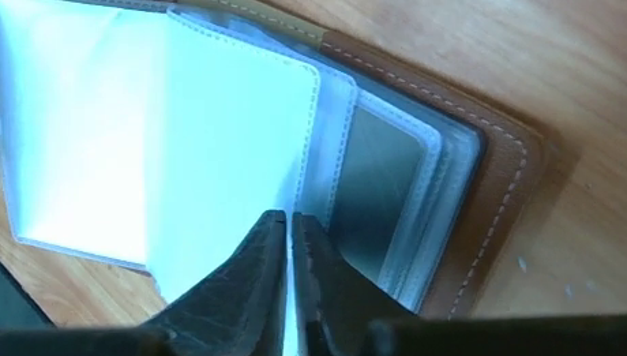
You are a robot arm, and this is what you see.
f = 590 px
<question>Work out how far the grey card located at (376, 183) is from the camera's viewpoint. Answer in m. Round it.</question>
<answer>0.13 m</answer>
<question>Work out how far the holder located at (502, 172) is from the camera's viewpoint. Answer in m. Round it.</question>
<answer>0.12 m</answer>
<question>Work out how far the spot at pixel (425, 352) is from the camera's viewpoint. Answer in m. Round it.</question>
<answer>0.04 m</answer>
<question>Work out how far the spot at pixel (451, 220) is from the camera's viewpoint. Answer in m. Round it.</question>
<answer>0.13 m</answer>
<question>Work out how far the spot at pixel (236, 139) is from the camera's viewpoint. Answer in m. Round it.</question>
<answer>0.15 m</answer>
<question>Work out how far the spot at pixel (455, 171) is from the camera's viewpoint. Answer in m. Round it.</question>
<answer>0.12 m</answer>
